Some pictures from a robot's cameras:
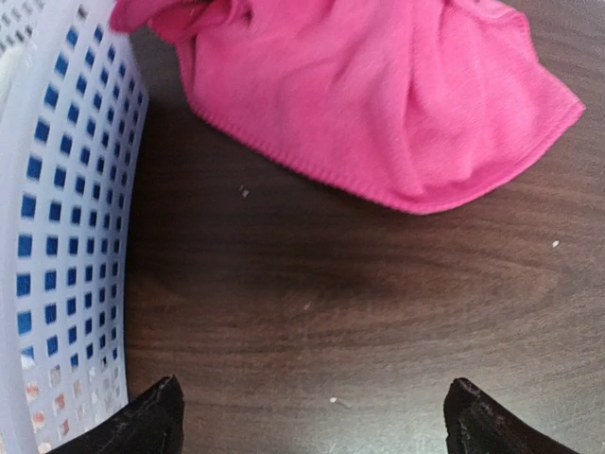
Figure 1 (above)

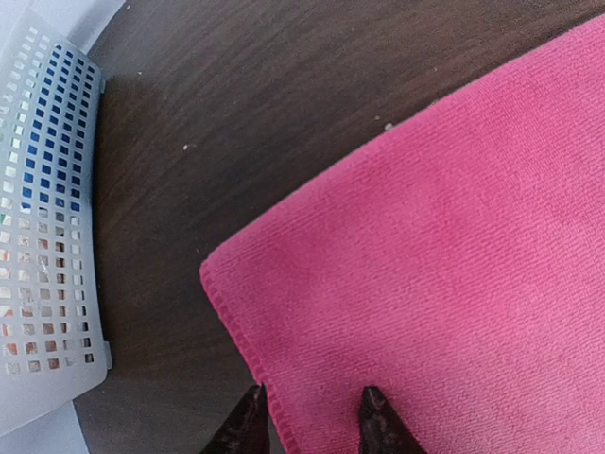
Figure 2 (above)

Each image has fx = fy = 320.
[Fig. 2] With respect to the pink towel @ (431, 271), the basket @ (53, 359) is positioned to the left in the frame.
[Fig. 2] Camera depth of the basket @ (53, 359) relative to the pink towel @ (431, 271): farther.
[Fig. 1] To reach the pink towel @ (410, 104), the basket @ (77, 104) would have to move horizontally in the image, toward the right.
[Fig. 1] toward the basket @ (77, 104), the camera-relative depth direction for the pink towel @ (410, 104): closer
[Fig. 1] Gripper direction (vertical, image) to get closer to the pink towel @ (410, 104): up.
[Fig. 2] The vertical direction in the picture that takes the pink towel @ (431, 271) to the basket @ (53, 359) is down.
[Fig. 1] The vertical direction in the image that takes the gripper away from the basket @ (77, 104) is down.
